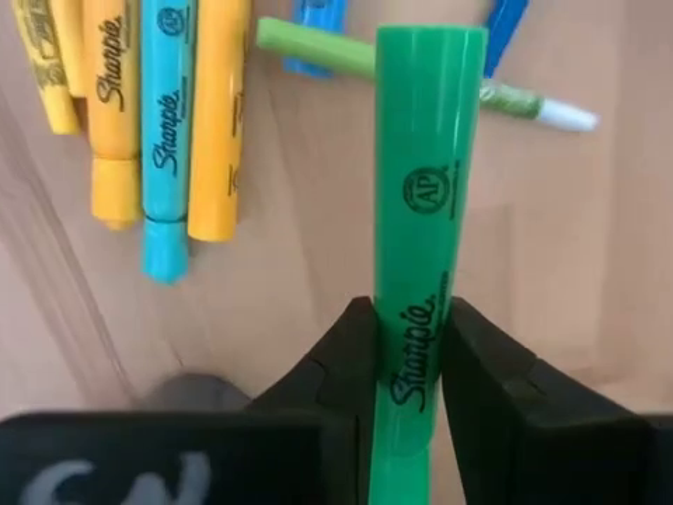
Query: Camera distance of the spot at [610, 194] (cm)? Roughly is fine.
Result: 20
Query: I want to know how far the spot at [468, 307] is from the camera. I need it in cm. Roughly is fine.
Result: 10
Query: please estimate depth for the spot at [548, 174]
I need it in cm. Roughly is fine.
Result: 20
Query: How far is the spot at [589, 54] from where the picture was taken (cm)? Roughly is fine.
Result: 18
